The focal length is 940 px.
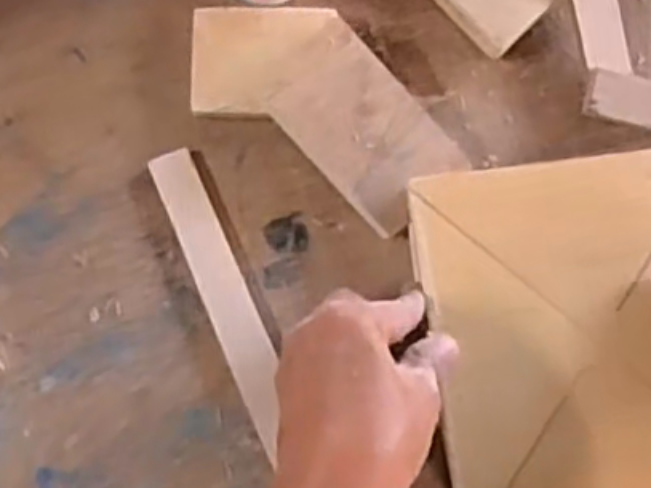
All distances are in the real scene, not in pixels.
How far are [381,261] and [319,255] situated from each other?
30mm

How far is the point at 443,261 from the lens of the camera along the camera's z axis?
42.0 cm

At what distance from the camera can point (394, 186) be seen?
1.441 feet

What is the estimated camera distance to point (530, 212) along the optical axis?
430 millimetres

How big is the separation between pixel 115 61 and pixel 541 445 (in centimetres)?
26.9

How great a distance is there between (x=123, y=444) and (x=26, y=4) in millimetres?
219

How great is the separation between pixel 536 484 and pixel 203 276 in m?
0.175

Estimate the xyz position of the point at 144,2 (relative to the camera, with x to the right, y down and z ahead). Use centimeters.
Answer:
(-9.0, -12.0, 46.8)

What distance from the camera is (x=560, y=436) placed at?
1.344 feet

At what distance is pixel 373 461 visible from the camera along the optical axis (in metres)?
0.341

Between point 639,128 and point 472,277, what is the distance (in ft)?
0.388

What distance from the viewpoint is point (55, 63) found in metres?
0.459

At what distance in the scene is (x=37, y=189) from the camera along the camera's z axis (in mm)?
447

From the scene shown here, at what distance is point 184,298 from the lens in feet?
1.441

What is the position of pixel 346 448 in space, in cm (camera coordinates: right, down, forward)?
(0.8, 7.4, 34.1)

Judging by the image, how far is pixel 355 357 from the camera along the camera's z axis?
35.4 centimetres

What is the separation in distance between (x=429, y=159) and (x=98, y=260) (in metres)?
0.162

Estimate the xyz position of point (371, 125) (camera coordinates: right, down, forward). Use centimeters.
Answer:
(2.2, -5.5, 43.9)
